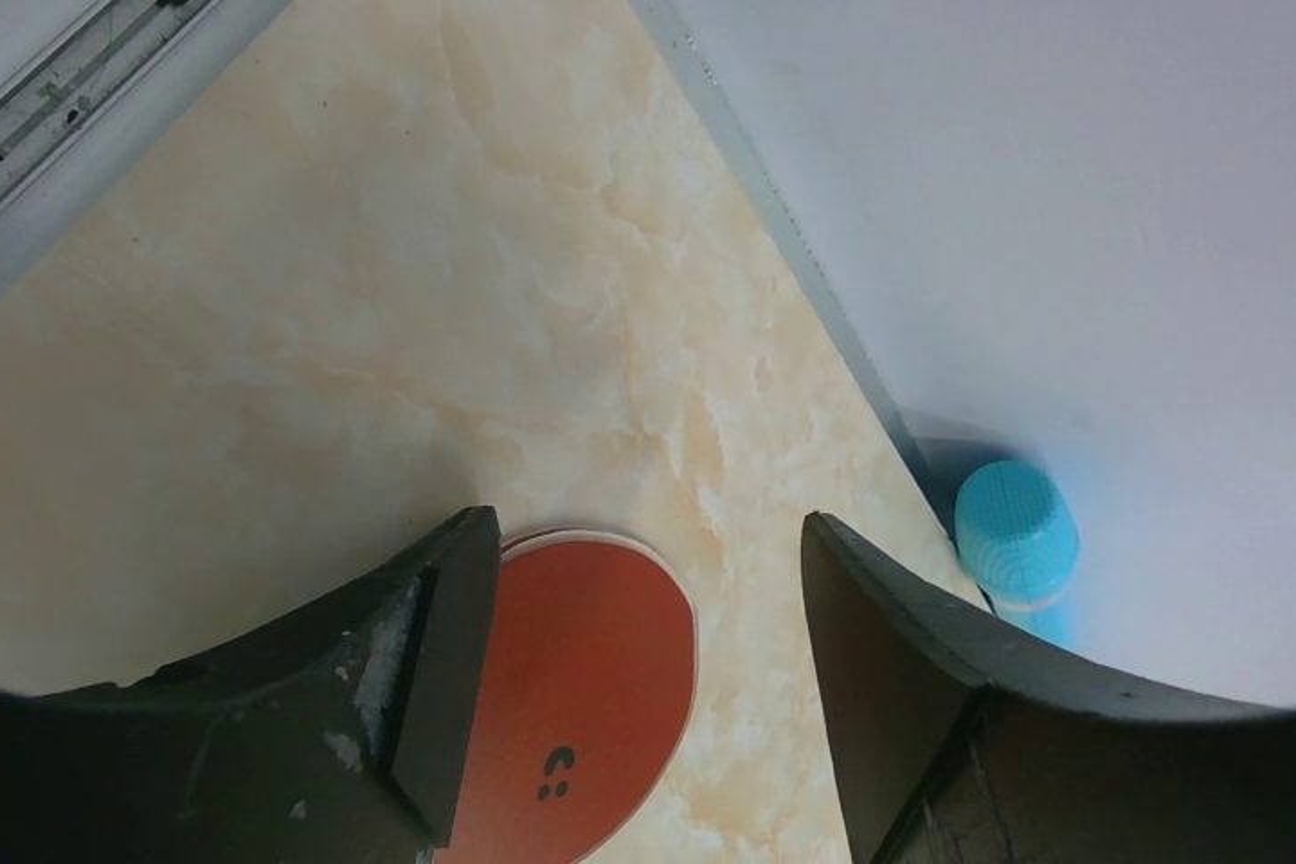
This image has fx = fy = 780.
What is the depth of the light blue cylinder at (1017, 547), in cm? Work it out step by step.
Real size ≈ 4.7 cm
Edge pixels: (954, 539), (1078, 556)
Apparent size = √((1078 - 954)² + (556 - 539)²) = 125 px
Depth = focal length · real size / apparent size = 780 · 4.7 / 125 = 29.3 cm
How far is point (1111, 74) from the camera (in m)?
0.159
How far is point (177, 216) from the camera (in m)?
0.111
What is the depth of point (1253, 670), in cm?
35.1
